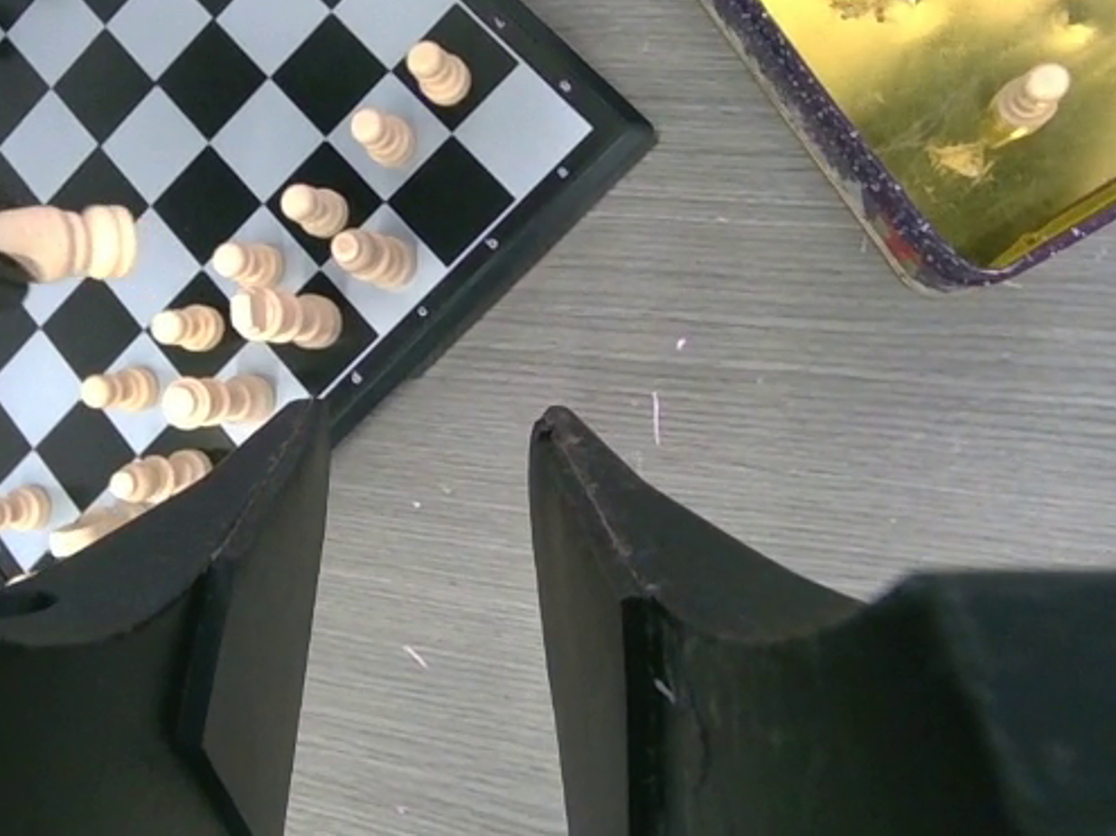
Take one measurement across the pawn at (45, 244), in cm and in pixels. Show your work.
True span ≈ 1.5 cm
Endpoints: (45, 206), (45, 280)
Apparent span = 280 − 206 = 74 px
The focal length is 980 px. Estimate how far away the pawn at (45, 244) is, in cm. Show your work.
Depth = focal length × true span ÷ apparent span = 980 × 1.5 ÷ 74 = 19.9 cm
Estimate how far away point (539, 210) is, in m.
0.310
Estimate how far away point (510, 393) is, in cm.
32.6
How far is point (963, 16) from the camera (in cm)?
29.0
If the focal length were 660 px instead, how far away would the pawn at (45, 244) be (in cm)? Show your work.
Depth = focal length × true span ÷ apparent span = 660 × 1.5 ÷ 74 = 13.4 cm
